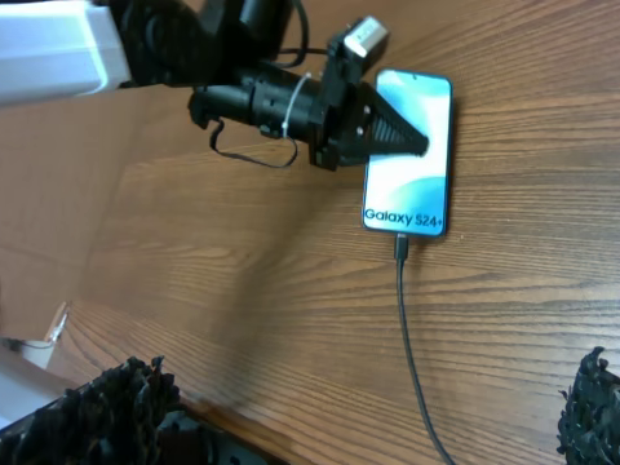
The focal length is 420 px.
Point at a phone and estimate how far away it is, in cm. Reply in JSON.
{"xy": [406, 178], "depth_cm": 37.7}
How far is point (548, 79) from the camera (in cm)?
37.6
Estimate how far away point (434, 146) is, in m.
0.38
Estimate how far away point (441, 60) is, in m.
0.46
